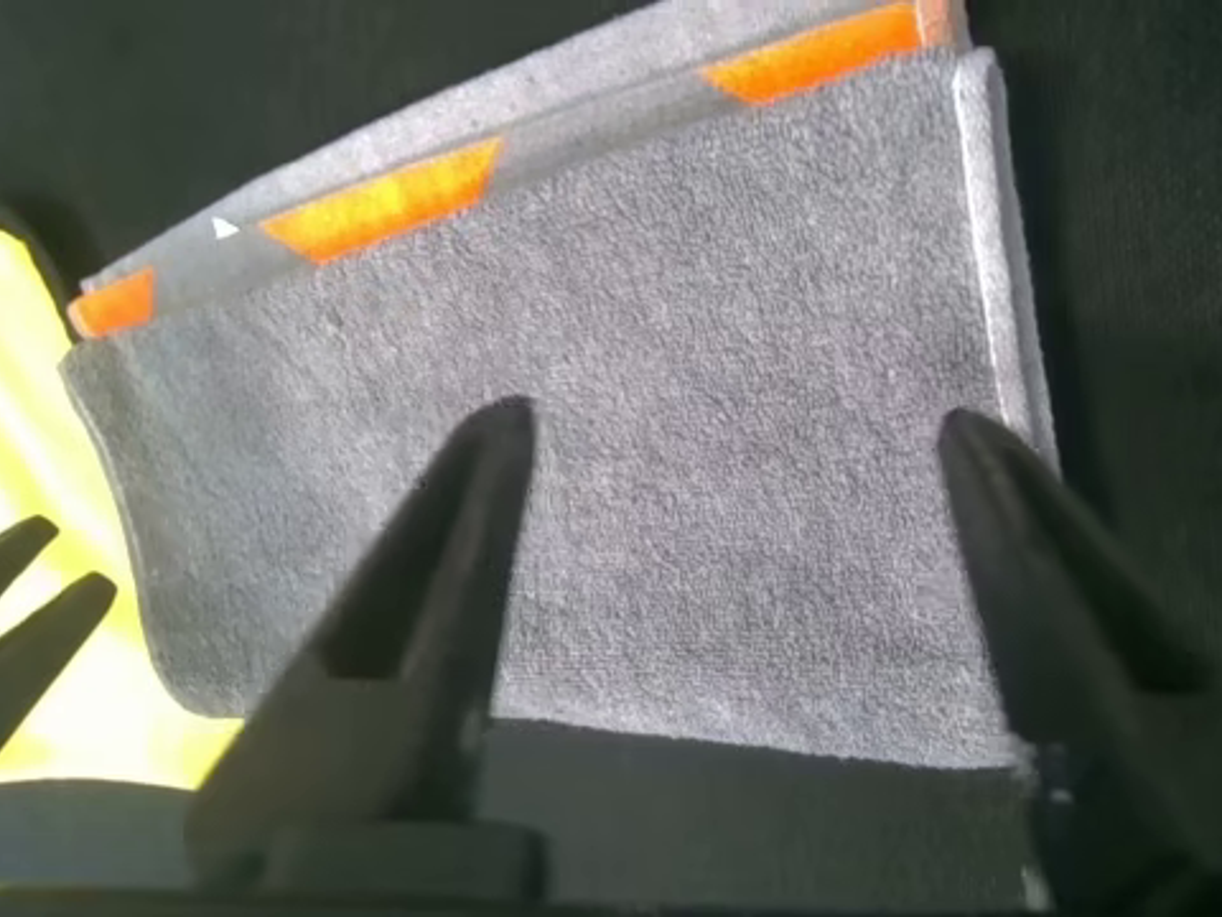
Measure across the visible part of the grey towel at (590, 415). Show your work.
True size ~ 16.4 cm
Edges: (520, 189), (689, 734)
Size in pixels = sqrt((689 - 520)**2 + (734 - 189)**2) = 571 px
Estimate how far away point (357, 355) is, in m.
0.26
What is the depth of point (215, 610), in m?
0.32
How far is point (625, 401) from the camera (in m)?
0.22
